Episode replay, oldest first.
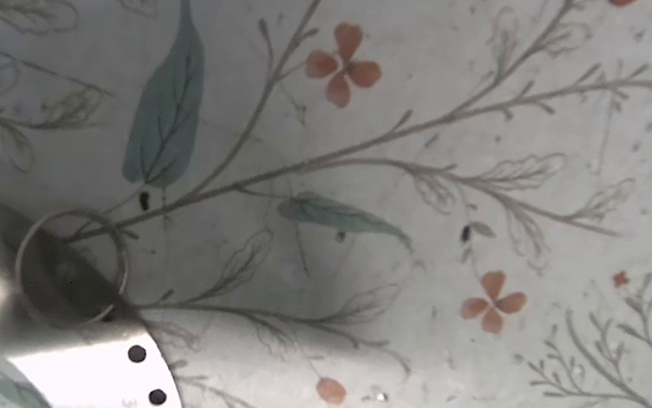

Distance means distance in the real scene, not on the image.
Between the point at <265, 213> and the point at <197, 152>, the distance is 1.9 centimeters.
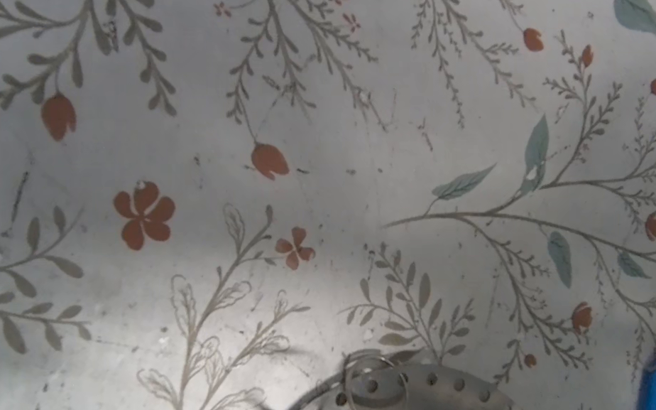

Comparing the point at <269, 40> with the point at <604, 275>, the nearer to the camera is the point at <269, 40>.
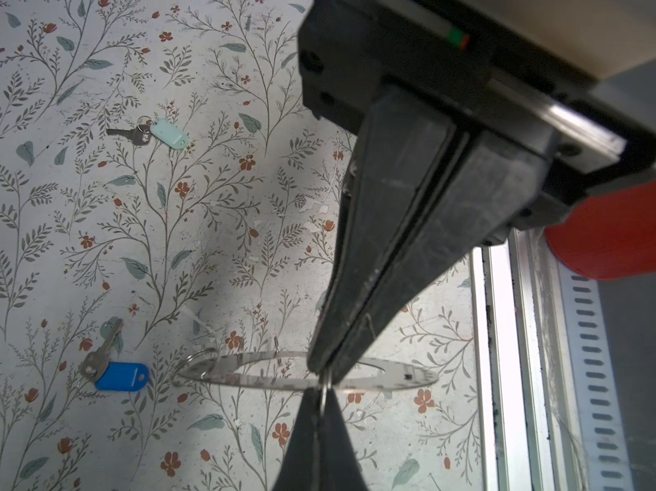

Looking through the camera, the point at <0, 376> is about 24.0 centimeters away.
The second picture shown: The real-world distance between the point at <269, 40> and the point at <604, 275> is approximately 16.2 centimeters.
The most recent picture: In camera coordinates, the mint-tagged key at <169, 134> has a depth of 31.3 centimeters.
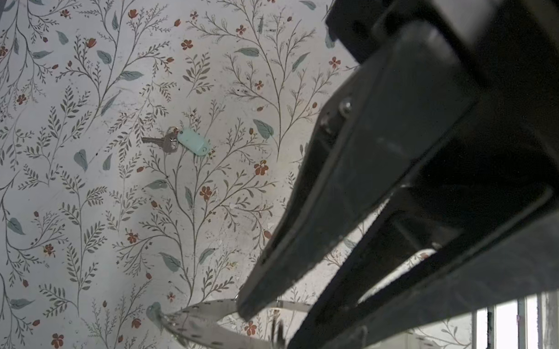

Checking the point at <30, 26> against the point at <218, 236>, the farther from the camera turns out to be the point at <30, 26>.
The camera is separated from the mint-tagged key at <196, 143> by 41.0 centimeters.
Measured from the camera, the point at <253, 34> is 45.7 centimeters away.
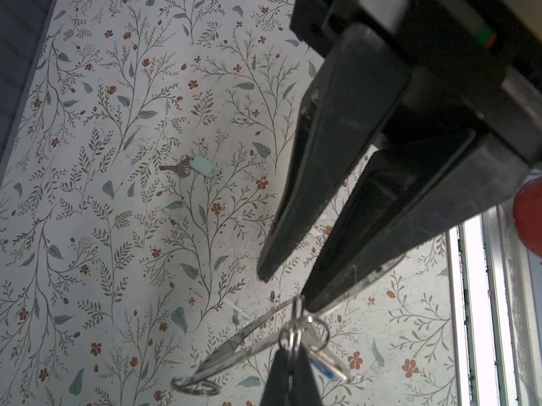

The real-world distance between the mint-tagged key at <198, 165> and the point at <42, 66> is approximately 38.5 centimeters.
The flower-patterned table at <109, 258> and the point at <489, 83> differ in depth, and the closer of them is the point at <489, 83>.
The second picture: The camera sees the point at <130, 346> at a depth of 13.1 centimeters.
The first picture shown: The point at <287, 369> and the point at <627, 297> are 8.2 centimeters apart.
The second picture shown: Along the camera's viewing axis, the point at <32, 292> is 12.3 centimeters out.
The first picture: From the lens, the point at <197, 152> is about 10.4 centimeters away.
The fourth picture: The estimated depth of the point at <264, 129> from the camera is 40.9 centimeters.
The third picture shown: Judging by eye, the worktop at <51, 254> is 27.1 centimeters from the camera.
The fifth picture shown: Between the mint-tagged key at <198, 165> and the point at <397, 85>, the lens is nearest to the point at <397, 85>.
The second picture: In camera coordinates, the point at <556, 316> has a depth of 19.2 centimeters.
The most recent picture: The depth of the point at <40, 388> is 39.8 centimeters.
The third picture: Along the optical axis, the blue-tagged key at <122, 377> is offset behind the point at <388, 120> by 17.5 centimeters.
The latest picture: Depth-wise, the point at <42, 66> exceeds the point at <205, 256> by 15.2 centimeters.
